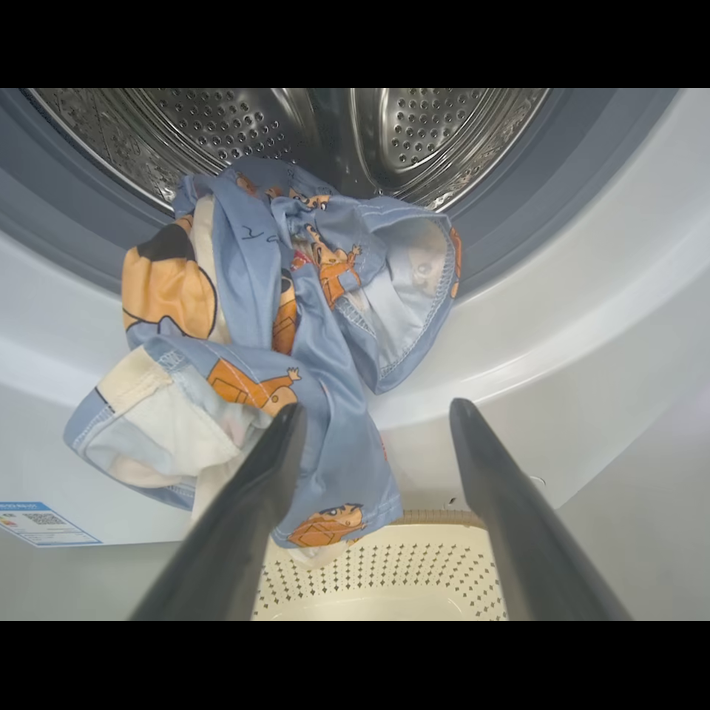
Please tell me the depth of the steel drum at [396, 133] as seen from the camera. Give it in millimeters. Approximately 451 mm.
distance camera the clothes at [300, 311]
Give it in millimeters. Approximately 175 mm.
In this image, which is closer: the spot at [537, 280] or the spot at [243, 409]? The spot at [243, 409].
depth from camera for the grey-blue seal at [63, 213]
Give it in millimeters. Approximately 168 mm.
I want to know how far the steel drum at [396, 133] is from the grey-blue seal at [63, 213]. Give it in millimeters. Approximately 402 mm.
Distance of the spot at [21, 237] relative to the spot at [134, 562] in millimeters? Approximately 367 mm.
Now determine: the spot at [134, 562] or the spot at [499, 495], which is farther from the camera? The spot at [134, 562].
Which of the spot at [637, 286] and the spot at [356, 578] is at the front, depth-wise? The spot at [637, 286].
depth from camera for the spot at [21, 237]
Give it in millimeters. Approximately 166 mm.
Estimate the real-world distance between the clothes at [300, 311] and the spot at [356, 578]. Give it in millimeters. Approximately 293 mm.
